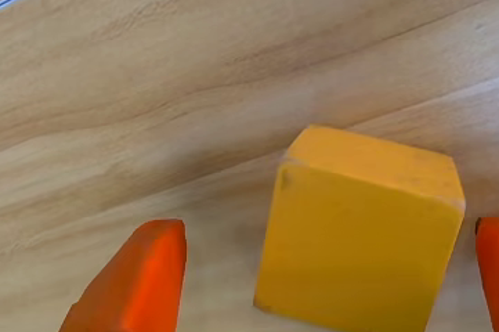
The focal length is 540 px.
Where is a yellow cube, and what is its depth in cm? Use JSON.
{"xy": [366, 212], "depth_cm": 11.4}
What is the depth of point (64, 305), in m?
0.187
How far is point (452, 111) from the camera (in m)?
0.142
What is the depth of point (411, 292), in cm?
11.9
